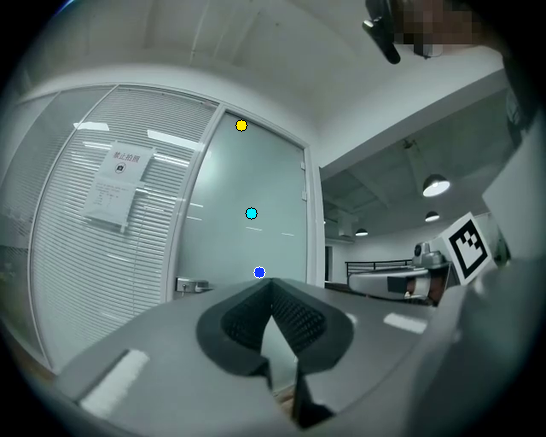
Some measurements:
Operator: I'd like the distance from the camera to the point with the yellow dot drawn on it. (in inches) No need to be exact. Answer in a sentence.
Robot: The distance between the lens and the point with the yellow dot drawn on it is 36 in.
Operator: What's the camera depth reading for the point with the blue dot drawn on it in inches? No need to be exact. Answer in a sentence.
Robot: Looking through the camera, the point with the blue dot drawn on it is about 29 in away.
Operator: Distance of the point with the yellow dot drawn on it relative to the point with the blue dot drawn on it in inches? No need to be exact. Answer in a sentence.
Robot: distance from the point with the blue dot drawn on it to the point with the yellow dot drawn on it is roughly 44 in
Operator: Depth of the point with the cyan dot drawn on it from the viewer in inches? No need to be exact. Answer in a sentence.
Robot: In this image, the depth of the point with the cyan dot drawn on it is roughly 31 in.
